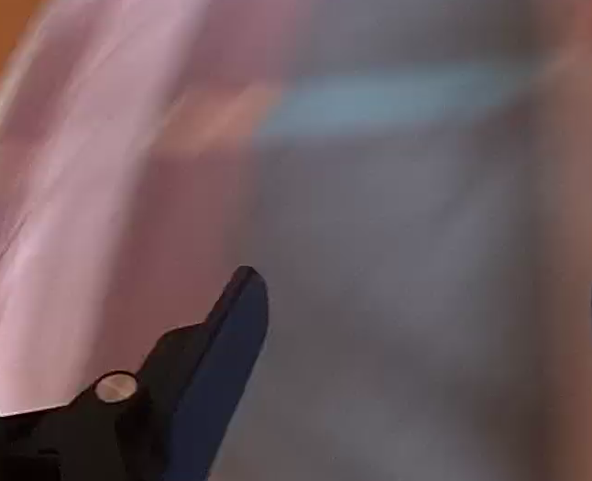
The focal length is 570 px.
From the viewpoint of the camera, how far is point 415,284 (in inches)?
8.39

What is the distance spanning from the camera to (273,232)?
0.868 feet

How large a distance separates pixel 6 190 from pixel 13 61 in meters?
0.177

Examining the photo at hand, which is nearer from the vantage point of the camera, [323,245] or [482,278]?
[482,278]

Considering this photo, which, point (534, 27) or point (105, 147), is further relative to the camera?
point (105, 147)

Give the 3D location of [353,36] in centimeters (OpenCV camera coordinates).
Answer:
(2.8, -10.7, 28.4)

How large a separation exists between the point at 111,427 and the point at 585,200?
0.569 feet

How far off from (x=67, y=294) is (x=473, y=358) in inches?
10.39

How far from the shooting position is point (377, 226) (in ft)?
0.763

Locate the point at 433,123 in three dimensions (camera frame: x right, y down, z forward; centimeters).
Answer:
(5.9, -5.0, 23.4)

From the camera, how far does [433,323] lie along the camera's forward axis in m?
0.203

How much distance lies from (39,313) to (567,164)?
33.8 centimetres

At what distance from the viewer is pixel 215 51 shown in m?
0.352

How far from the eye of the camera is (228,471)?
0.233m

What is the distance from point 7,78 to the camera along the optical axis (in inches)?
21.29

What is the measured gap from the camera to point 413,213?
0.225 meters

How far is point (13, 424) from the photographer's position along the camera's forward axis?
8.4cm

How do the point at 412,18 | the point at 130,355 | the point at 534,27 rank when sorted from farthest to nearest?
1. the point at 130,355
2. the point at 412,18
3. the point at 534,27

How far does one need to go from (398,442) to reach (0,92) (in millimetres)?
539

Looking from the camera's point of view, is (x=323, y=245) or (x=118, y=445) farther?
(x=323, y=245)

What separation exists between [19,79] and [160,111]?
0.275 meters

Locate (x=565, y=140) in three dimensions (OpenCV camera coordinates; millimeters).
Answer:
(102, -36, 195)

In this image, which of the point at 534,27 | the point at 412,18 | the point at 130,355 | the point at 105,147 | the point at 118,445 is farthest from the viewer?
the point at 105,147
